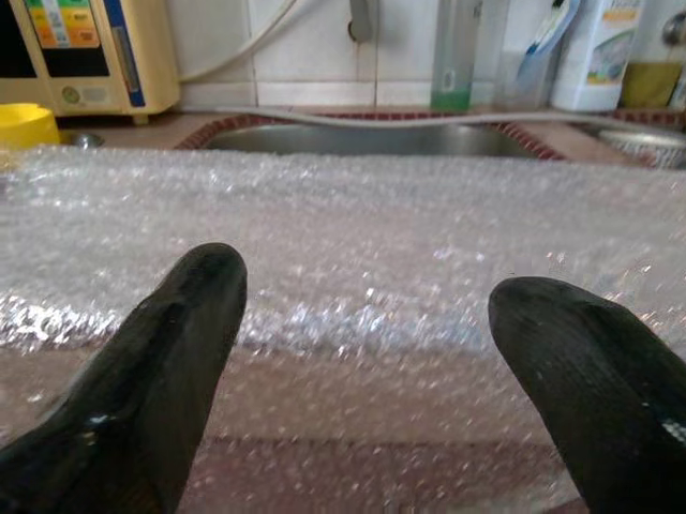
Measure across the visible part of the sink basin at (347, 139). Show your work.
Physical span ≈ 39.8 cm
Edge pixels: (212, 137), (516, 142)
Span in the image = sqrt((516 - 212)^2 + (142 - 137)^2) = 304 px
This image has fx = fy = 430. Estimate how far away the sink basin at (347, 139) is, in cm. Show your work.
Distance from the camera = focal length * physical span / span in the image = 430 * 39.8 / 304 = 56.3 cm
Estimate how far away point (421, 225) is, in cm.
24.1
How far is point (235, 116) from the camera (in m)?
0.635
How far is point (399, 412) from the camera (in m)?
0.203
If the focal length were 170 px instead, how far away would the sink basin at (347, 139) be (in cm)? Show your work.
Distance from the camera = focal length * physical span / span in the image = 170 * 39.8 / 304 = 22.3 cm
